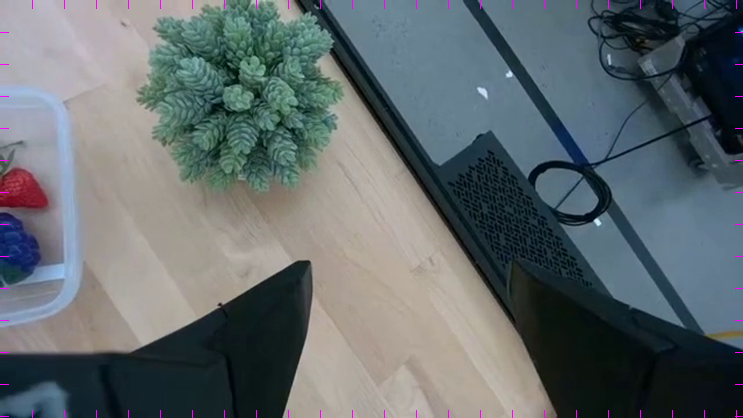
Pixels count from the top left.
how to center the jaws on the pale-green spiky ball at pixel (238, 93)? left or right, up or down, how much 9.8 centimeters left and 4.2 centimeters up to line up with the pale-green spiky ball at pixel (238, 93).
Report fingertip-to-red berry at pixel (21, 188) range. 33.9 centimeters away.
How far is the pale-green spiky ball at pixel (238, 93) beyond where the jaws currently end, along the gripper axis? 15.7 centimeters from the fingertips.
